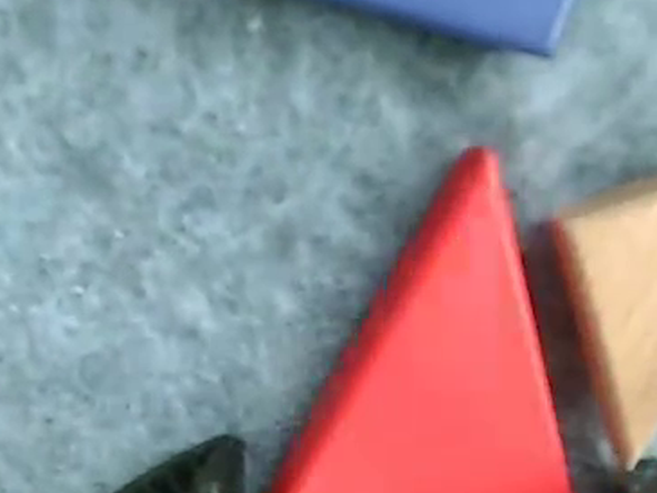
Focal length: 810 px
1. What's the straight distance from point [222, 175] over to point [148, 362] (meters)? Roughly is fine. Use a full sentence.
distance from point [222, 175] to point [148, 362] is roughly 0.03 meters
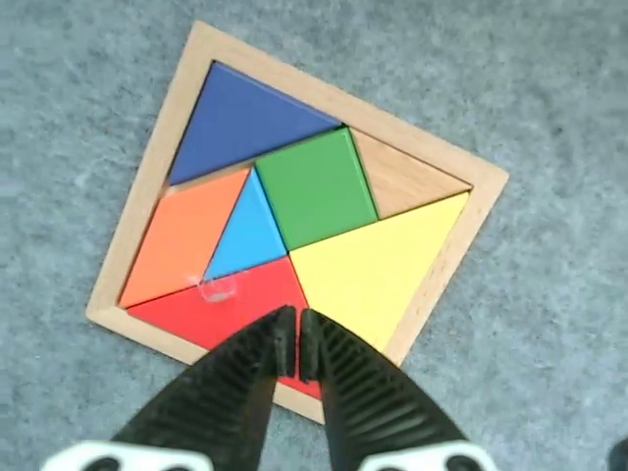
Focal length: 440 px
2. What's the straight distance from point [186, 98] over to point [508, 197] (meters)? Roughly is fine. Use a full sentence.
distance from point [186, 98] to point [508, 197] is roughly 0.12 meters
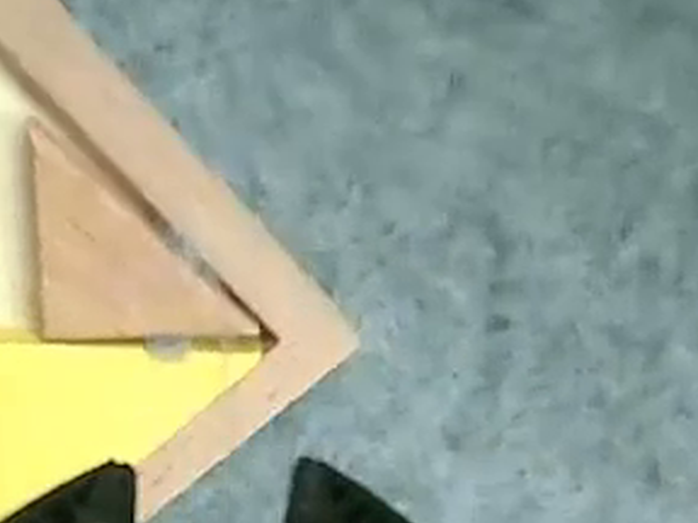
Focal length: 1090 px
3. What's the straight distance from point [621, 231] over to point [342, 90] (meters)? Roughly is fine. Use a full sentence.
distance from point [621, 231] to point [342, 90] is roughly 0.05 meters
